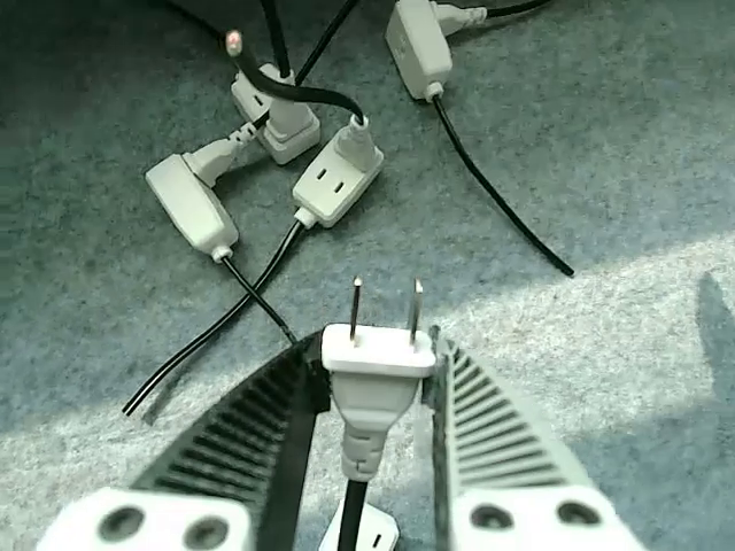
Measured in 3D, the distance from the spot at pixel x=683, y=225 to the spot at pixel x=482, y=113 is 138 mm.
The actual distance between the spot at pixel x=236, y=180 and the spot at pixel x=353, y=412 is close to 205 mm.
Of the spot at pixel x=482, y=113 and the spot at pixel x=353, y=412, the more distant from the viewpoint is the spot at pixel x=482, y=113.
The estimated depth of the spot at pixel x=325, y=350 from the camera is 115 mm.
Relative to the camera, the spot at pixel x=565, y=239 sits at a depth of 303 mm.
